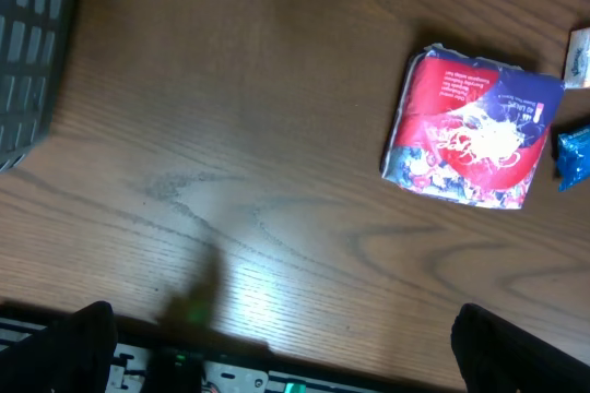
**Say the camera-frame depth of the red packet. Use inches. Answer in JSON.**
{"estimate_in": 12.0}

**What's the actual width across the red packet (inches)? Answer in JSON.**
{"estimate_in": 5.3}

